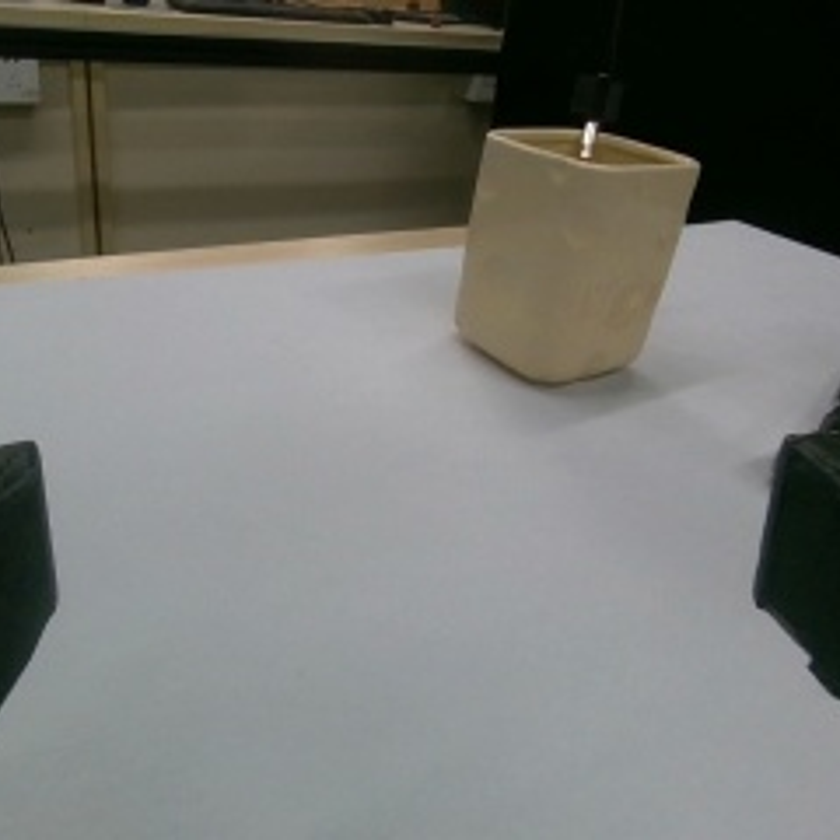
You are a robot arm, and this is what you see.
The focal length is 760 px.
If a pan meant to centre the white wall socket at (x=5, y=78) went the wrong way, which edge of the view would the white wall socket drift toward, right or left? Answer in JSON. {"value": "left"}
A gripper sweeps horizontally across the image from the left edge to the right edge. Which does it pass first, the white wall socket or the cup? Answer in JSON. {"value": "the white wall socket"}
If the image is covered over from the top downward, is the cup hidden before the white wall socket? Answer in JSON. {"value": "no"}
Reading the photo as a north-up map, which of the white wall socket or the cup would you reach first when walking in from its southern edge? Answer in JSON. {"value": "the cup"}
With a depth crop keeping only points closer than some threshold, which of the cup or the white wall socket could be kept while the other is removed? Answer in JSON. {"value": "the cup"}
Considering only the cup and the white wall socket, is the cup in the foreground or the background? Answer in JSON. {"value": "the foreground"}
